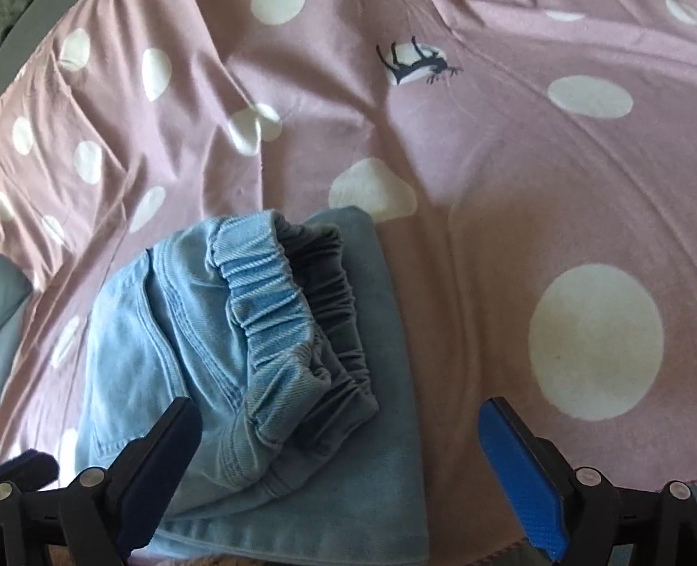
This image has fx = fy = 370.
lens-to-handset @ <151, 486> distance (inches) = Not in the image
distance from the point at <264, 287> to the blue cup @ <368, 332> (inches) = Not in view
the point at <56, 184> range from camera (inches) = 18.2
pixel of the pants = <249, 367>
